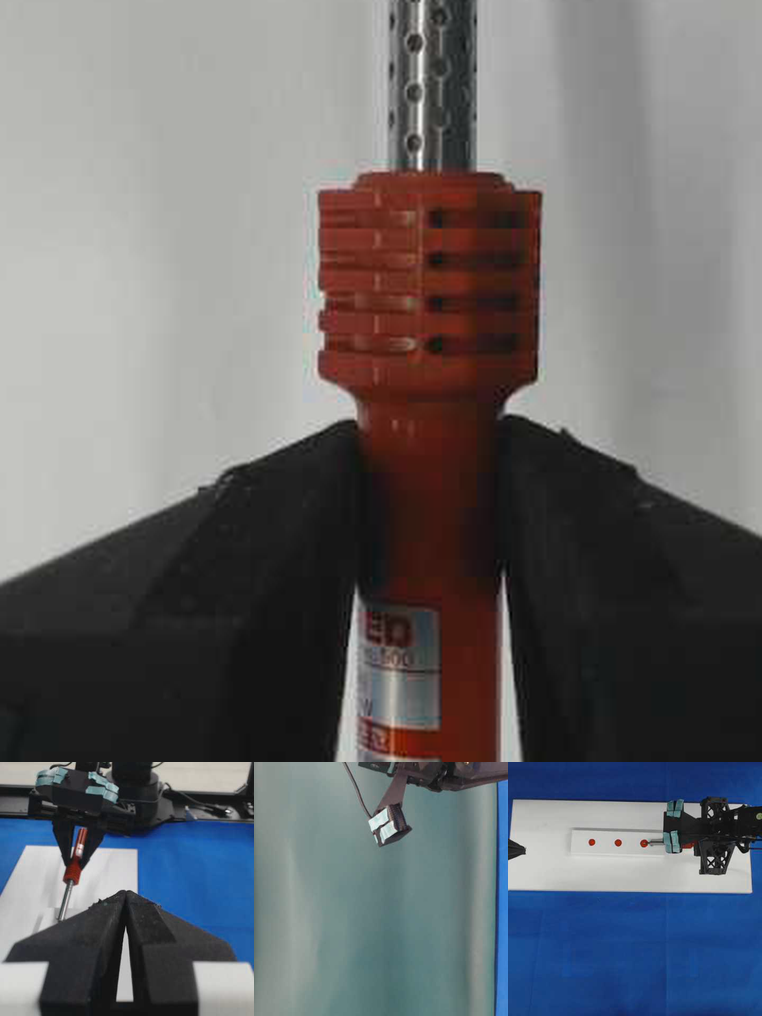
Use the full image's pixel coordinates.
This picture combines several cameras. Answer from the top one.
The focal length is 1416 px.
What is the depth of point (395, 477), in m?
0.152
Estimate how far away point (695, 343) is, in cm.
22.2
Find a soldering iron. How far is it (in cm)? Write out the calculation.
Pixel: (425, 499)
Edge pixels: (318, 353), (536, 353)
Apparent size = 536 − 318 = 218 px
Actual size ≈ 2.4 cm
Distance = focal length × actual size ÷ apparent size = 1416 × 2.4 ÷ 218 = 15.6 cm
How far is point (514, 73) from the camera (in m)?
0.204
